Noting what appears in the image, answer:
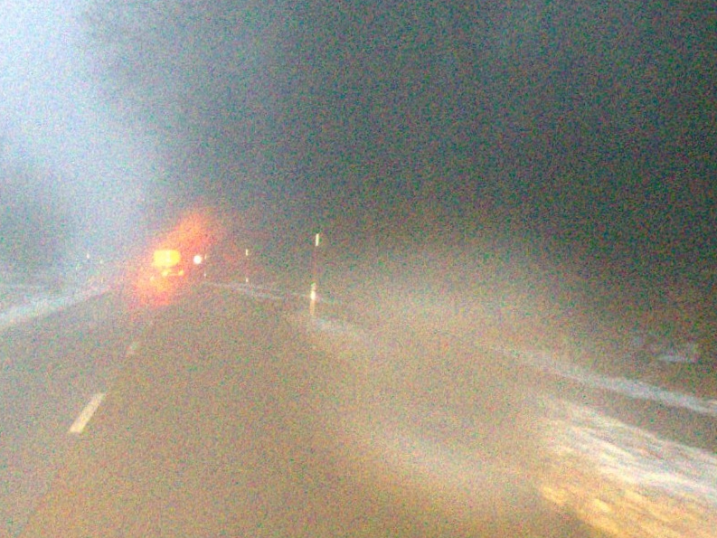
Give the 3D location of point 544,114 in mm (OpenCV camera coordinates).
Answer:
(3260, -2599, 26077)

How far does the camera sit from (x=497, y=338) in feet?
107

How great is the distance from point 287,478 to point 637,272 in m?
16.9

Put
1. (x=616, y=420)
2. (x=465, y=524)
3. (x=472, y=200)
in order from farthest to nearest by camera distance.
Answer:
(x=472, y=200)
(x=616, y=420)
(x=465, y=524)

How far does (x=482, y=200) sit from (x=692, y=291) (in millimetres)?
7295

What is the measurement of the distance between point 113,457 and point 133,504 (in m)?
2.14

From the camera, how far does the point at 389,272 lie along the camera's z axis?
50.9 m

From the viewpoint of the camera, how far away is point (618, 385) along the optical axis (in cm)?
2032

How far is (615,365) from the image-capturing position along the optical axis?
82.3 ft

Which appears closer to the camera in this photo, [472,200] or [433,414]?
[433,414]

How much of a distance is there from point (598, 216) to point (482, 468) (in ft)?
49.3

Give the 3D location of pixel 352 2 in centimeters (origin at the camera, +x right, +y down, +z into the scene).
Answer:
(-16, -594, 3418)

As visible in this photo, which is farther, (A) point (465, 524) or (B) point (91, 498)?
(B) point (91, 498)

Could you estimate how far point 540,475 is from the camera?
35.5 feet

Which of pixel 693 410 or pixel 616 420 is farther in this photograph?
pixel 693 410

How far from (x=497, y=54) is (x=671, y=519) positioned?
18.5m

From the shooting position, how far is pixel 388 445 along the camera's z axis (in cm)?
1267

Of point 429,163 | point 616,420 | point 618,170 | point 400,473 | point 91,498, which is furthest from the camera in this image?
point 429,163

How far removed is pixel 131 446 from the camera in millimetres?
12461

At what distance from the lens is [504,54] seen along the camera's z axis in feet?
86.5

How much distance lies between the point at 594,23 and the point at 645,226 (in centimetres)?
1016

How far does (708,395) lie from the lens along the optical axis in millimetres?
18069

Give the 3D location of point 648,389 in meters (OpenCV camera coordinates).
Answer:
(3.80, 1.51, 19.69)
